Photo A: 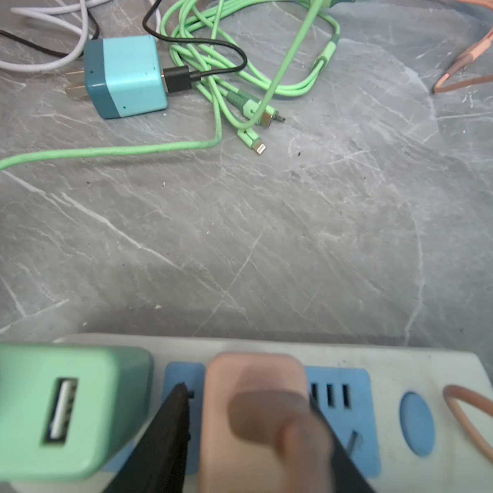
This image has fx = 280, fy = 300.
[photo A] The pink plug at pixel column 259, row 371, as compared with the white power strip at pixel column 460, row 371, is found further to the left in the image.
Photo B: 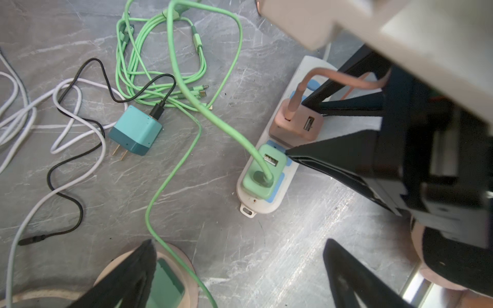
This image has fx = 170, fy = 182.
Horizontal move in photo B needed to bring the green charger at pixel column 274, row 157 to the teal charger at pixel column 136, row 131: left.
